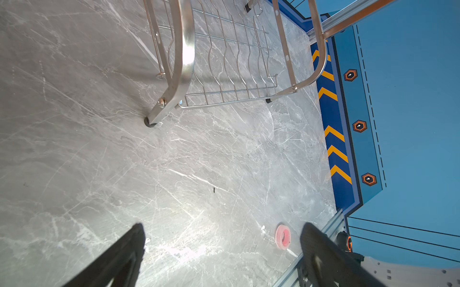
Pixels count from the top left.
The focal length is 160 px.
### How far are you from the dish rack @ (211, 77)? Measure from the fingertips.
My estimate: 11.1 in.

